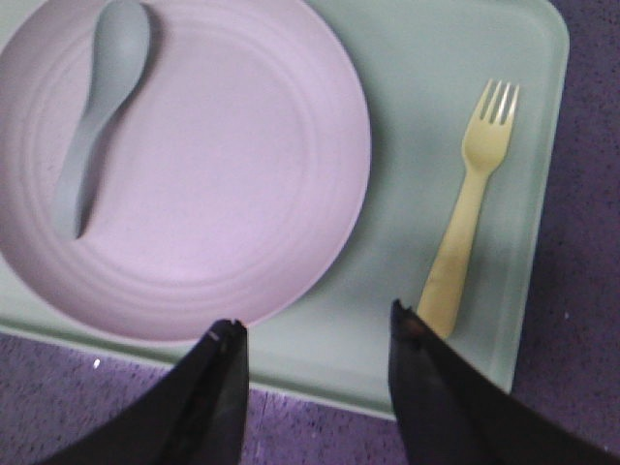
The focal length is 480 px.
With a tolerance of 20mm, is the gripper pointed at the plate at (x=235, y=165)?
=> no
What's the approach distance from the fingertips to the tray at (x=424, y=55)?
=> 214mm
What left-right shift would put the TCP in line with the tray at (x=424, y=55)?
=> right by 68mm
Please tell me if, in the camera image, the end effector must shift up or down to be aimed at the tray at (x=424, y=55).
=> up
